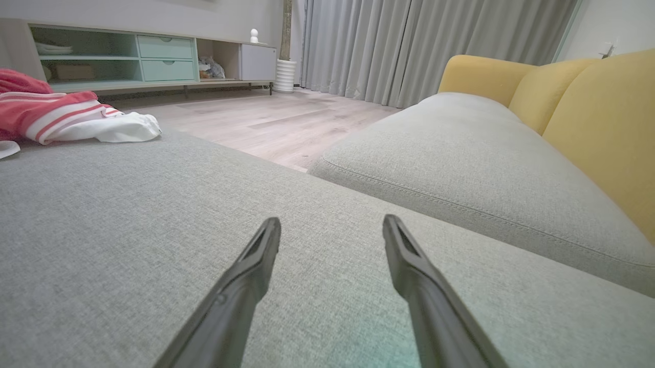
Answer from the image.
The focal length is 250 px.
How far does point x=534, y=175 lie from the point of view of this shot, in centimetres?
43.0 centimetres
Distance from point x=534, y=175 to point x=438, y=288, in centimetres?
49.0 centimetres
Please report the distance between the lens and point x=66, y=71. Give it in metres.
1.531 metres
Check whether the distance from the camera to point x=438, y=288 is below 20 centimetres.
Yes
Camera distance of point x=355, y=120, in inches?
91.6 inches
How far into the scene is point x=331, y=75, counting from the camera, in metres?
3.566 metres
